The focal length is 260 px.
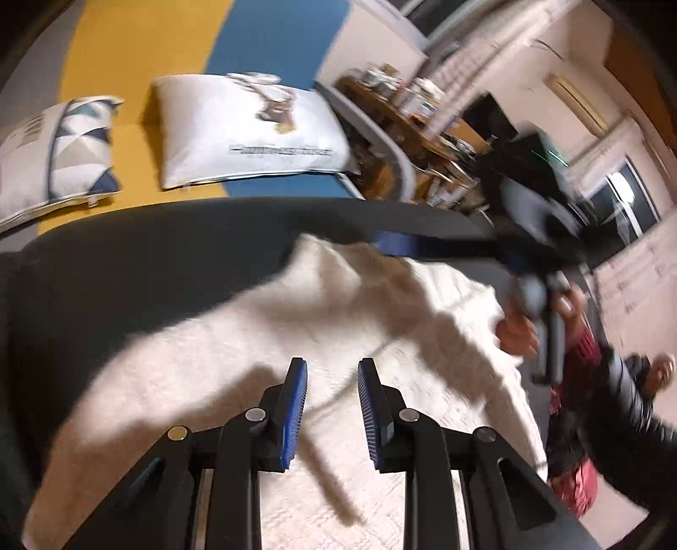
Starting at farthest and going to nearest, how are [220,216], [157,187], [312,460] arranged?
1. [157,187]
2. [220,216]
3. [312,460]

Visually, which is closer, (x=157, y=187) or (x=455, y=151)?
(x=157, y=187)

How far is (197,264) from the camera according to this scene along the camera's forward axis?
0.500 ft

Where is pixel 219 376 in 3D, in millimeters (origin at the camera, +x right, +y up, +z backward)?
(-54, -39, -113)

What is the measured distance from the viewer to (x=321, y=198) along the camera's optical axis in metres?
0.271

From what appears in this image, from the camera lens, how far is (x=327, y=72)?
2.740 feet

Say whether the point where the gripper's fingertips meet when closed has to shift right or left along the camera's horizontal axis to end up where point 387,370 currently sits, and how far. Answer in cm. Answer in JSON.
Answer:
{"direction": "right", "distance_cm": 3.8}

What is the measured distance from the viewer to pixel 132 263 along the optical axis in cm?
12.6

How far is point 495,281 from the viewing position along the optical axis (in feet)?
1.512

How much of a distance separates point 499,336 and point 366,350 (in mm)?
130

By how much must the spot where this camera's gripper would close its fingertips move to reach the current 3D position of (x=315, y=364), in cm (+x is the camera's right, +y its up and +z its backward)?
(-1.0, -0.5, -1.6)

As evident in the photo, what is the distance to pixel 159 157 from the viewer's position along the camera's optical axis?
0.384 metres

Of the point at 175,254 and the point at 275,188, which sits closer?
the point at 175,254

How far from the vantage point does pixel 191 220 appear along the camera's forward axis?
16.6cm

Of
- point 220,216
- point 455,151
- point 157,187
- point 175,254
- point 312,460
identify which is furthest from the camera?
point 455,151

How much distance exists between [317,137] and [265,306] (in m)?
0.561

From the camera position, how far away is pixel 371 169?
1.061 metres

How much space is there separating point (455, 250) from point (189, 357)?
7.07 inches

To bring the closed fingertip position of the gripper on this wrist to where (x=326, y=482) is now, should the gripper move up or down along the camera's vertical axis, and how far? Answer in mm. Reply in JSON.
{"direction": "down", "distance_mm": 60}

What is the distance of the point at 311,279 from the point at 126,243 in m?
0.132

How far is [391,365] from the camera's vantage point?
0.175 m

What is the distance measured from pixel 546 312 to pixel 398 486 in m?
0.159

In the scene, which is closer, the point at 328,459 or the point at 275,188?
the point at 328,459

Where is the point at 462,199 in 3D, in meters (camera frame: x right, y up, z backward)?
(1.325, 0.981, -2.302)

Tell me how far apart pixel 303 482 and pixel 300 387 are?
56mm

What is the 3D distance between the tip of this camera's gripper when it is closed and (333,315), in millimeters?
48

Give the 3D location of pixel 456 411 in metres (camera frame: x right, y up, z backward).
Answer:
(0.102, -0.095, -0.181)
